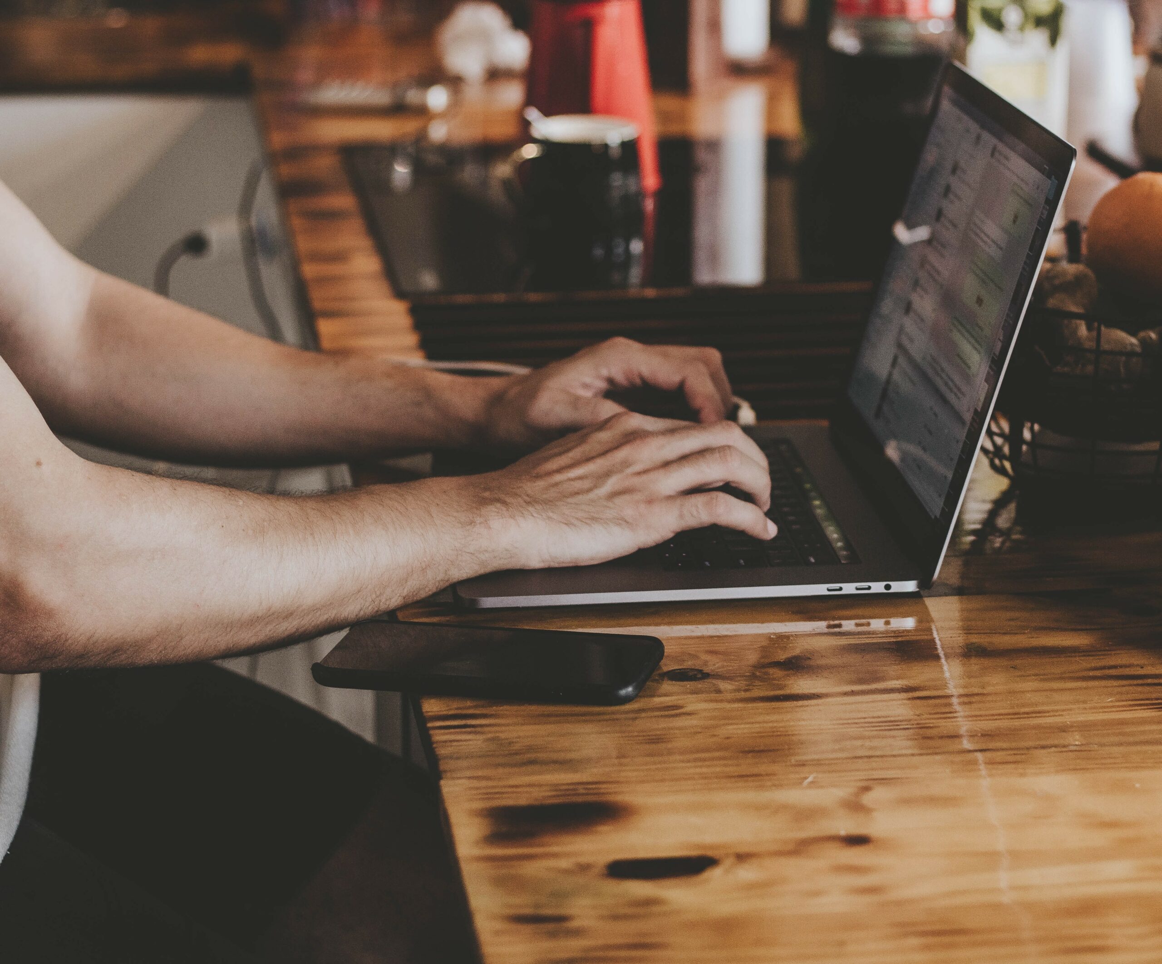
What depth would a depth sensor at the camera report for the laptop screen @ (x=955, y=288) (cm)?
It's roughly 95.5 centimeters from the lens.
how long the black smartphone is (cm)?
About 15.1 centimeters.
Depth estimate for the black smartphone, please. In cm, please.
Somewhere near 86.3 centimeters.
